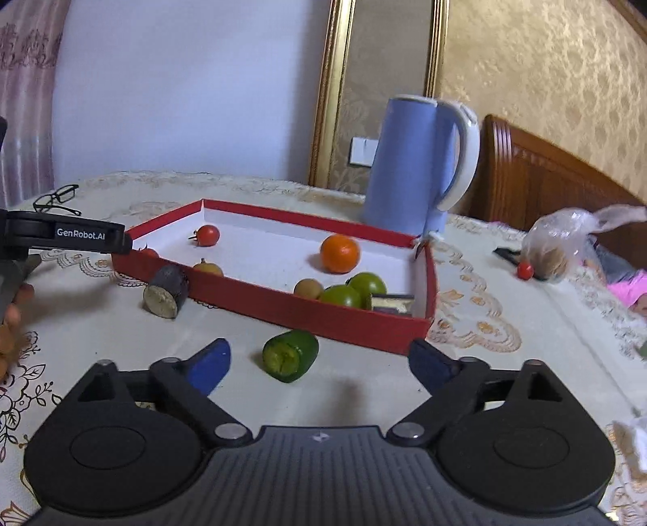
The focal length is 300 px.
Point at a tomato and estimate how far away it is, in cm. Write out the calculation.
Position in the image: (207, 234)
Edge pixels: (198, 246), (215, 226)
Size in the image = √((215 - 198)² + (246 - 226)²) = 26 px
Physical size ≈ 3.1 cm
Distance = focal length · physical size / size in the image = 300 · 3.1 / 26 = 35.8 cm
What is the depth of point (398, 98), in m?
0.41
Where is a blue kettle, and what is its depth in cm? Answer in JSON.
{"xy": [409, 170], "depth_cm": 42.5}
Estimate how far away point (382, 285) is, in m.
0.25
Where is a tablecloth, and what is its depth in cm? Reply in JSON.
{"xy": [101, 323], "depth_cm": 19.3}
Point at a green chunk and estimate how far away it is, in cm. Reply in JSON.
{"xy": [290, 356], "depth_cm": 17.4}
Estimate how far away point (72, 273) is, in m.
0.25
